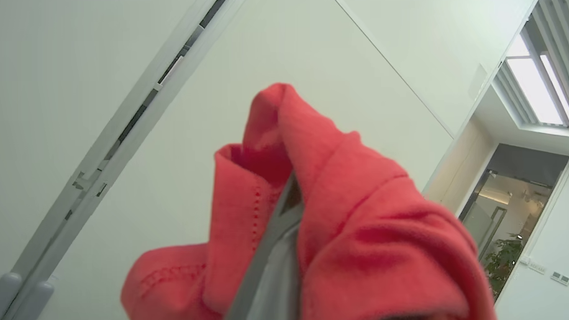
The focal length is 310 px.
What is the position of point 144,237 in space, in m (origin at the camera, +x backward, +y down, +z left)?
(-0.805, 0.196, 0.352)

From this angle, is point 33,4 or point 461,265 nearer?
point 461,265

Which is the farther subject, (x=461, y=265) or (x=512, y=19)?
(x=512, y=19)

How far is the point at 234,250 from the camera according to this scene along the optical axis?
92 millimetres

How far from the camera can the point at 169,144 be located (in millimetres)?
775

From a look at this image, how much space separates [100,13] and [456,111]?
1.249 metres

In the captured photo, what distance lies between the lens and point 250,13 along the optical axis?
2.549ft

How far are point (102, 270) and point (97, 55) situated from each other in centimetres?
50.9

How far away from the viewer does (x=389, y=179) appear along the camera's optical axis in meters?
0.083

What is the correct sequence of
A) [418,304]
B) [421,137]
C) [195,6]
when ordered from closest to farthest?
[418,304], [195,6], [421,137]

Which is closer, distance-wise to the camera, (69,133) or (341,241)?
(341,241)

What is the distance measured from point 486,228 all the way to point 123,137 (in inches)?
183.60

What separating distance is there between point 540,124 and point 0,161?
14.728 feet

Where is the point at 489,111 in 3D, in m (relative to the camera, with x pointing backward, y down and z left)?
(-3.574, -0.603, -2.575)

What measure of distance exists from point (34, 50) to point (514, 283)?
14.088 ft

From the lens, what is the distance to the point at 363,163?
8.8 cm

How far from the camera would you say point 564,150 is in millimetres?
3278

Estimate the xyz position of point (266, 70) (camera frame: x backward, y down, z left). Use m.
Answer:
(-0.832, -0.246, 0.048)

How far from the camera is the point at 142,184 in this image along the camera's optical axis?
0.773 metres

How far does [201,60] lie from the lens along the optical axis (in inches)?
29.73

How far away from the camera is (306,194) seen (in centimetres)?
8.8

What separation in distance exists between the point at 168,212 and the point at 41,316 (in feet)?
1.187

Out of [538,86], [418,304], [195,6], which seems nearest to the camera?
[418,304]
